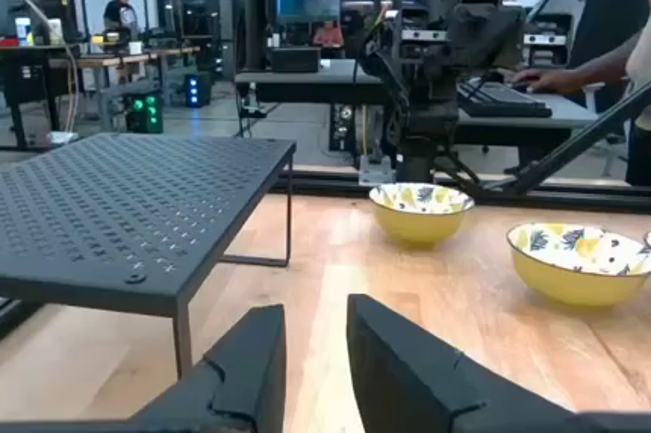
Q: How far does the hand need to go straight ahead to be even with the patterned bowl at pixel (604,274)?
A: 265 millimeters
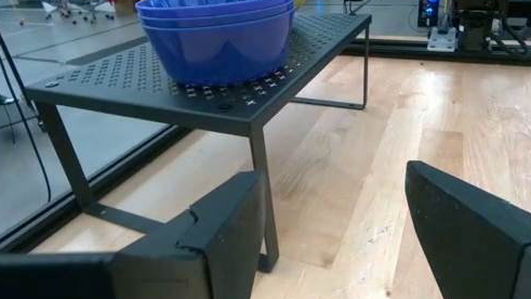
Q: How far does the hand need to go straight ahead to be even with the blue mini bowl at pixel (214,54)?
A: 139 millimeters
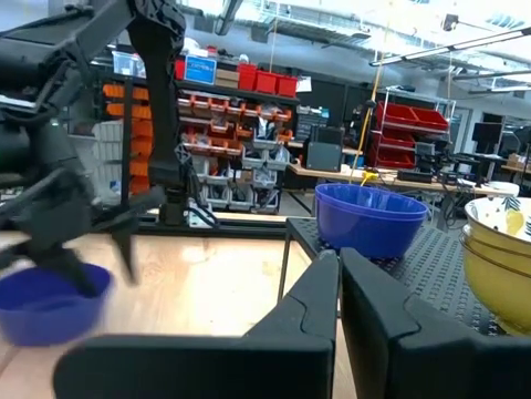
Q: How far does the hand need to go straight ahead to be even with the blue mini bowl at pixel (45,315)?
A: 194 millimeters
